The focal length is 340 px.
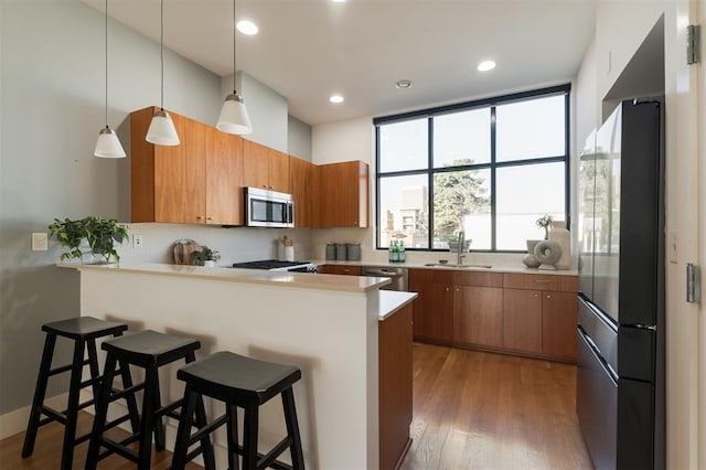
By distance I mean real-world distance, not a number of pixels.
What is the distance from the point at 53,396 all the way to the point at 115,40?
265 centimetres

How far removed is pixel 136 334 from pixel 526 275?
10.8 feet

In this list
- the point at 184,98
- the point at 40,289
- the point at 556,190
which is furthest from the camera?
the point at 556,190

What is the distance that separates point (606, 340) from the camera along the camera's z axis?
152 cm

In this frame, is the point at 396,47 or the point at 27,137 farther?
the point at 396,47

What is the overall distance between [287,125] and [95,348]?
316cm

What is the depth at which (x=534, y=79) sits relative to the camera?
3643 mm

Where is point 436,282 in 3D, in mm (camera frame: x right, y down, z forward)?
(939, 541, 3801)

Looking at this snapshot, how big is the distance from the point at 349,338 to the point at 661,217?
1292 mm

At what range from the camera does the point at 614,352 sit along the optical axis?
4.56ft

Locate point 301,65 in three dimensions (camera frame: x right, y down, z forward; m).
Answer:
(-0.51, -1.68, 3.34)

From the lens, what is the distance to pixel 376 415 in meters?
1.46

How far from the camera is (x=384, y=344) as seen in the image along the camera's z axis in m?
1.57

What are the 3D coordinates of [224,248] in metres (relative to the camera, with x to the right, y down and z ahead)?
(-1.36, 0.15, 3.57)

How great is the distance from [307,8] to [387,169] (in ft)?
8.32

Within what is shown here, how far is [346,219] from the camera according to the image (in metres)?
4.57

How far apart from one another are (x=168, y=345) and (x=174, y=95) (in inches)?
95.3

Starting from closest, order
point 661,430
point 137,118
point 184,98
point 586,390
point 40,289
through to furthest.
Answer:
1. point 661,430
2. point 586,390
3. point 40,289
4. point 137,118
5. point 184,98

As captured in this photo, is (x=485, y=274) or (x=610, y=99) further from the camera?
(x=485, y=274)

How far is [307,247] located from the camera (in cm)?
503

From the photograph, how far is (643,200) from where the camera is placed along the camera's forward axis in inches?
51.6

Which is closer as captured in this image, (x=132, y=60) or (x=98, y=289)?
(x=98, y=289)

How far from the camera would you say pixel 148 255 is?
2.84 metres
